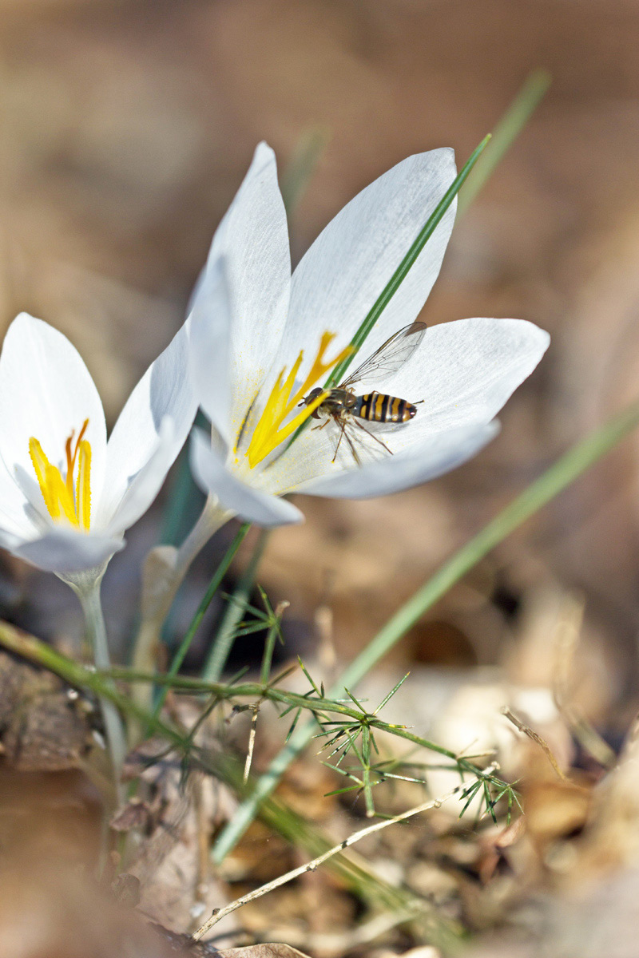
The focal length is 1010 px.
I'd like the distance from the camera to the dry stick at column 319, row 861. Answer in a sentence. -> The camera sees the dry stick at column 319, row 861 at a depth of 86 mm.
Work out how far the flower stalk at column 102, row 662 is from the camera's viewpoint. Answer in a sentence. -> The flower stalk at column 102, row 662 has a depth from the camera of 90 mm.
